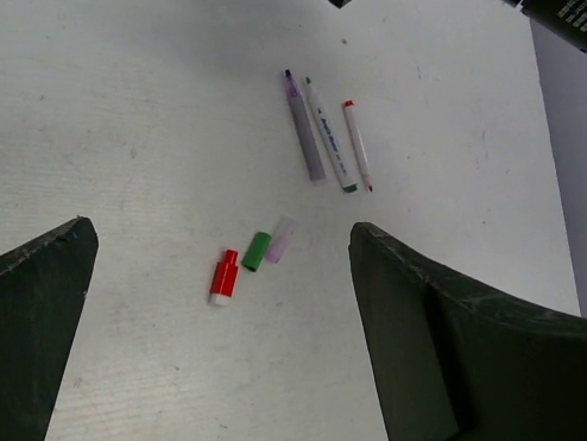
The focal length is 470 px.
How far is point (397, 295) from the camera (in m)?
0.105
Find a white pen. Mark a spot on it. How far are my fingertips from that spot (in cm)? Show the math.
Where the fingertips would meet: at (220, 231), depth ≈ 14.9 cm
White pen: at (319, 109), depth ≈ 42.1 cm
Ahead = object depth - fingertip depth = 42.1 - 14.9 = 27.2 cm
Right of the fingertips ≈ 7.9 cm
Down from the fingertips ≈ -7.9 cm
Straight-line distance = √(ahead² + right² + down²) = √(27.2² + 7.9² + (-7.9)²) = 29.4 cm
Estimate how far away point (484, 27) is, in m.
0.613
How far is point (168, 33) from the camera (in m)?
0.361
